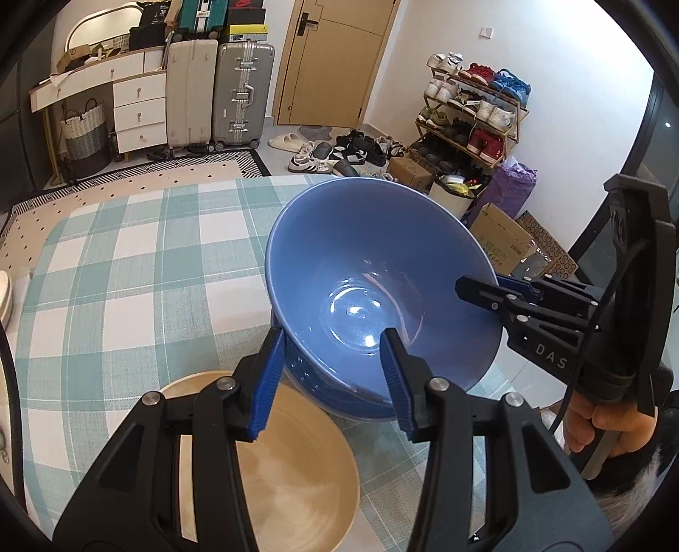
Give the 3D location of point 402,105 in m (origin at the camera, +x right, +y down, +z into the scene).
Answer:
(0.740, -1.712, 2.328)

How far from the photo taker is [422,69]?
75.53 inches

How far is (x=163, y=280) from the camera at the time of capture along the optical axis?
37.8cm

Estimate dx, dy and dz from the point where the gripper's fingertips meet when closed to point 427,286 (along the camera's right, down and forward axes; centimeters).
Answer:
(8.7, -1.6, 9.9)

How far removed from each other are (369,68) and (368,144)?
111.1cm

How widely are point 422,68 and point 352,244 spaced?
8.880 feet

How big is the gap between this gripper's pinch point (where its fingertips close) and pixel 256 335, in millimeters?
269

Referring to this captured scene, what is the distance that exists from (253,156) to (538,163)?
224.1 cm

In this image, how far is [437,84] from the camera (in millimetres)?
1581

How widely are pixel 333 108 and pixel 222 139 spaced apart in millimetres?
1443

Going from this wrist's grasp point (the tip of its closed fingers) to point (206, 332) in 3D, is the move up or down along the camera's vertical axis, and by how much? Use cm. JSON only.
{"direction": "down", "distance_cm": 6.2}

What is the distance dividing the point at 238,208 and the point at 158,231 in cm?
18.6

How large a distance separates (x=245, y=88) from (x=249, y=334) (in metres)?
1.941

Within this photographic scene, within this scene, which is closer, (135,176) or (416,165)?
(135,176)

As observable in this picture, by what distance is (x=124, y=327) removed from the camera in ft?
0.989

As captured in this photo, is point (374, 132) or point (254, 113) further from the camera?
point (374, 132)

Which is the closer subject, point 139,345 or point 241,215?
point 139,345

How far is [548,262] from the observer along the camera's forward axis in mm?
1421

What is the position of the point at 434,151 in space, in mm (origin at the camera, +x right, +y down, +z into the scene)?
(877, -987, 1974)

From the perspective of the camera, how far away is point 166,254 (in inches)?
16.30

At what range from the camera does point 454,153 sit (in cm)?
187.3

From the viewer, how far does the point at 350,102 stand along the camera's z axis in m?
2.610

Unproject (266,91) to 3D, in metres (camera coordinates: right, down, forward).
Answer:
(-0.513, -1.359, 1.646)

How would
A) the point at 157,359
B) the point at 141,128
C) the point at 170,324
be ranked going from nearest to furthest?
1. the point at 157,359
2. the point at 170,324
3. the point at 141,128

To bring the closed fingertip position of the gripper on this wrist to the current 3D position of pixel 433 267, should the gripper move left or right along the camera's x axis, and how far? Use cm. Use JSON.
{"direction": "right", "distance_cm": 9.3}

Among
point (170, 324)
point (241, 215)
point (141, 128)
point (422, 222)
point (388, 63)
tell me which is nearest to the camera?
point (422, 222)

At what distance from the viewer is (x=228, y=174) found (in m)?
1.643
